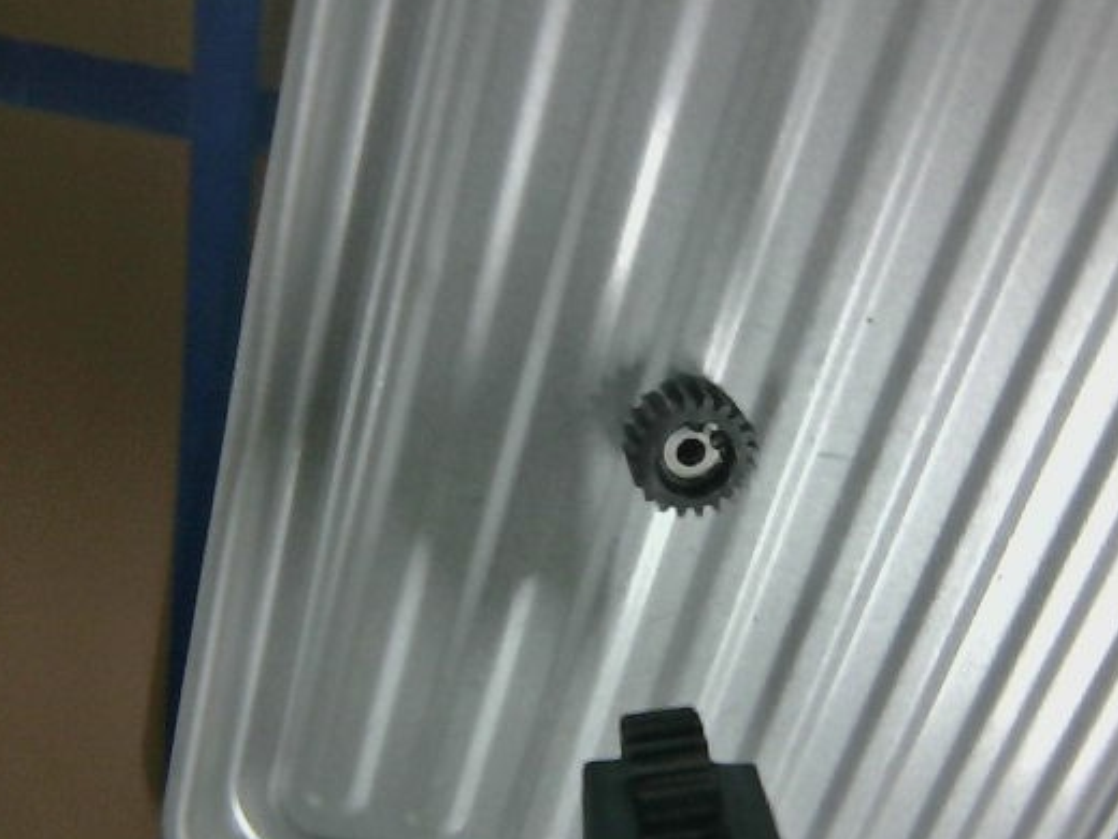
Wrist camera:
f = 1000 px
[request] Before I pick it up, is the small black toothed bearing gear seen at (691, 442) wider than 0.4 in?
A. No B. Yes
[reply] B. Yes
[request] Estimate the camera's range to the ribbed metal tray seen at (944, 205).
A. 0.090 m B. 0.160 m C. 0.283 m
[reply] B. 0.160 m
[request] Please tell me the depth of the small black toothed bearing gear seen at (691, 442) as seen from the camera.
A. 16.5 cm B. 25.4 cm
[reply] A. 16.5 cm
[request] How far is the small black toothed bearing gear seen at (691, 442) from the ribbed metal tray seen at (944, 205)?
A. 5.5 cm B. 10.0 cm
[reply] A. 5.5 cm
